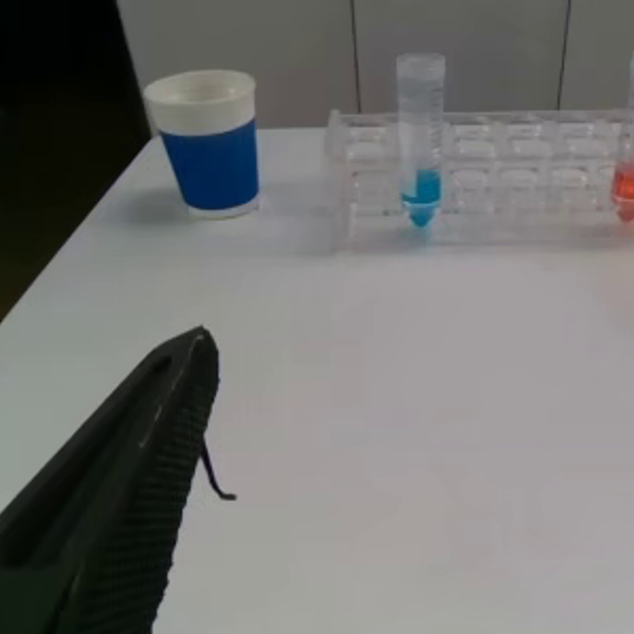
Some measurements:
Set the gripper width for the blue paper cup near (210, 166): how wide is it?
64 millimetres
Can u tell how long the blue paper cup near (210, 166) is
108 millimetres
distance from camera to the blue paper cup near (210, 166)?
495 millimetres
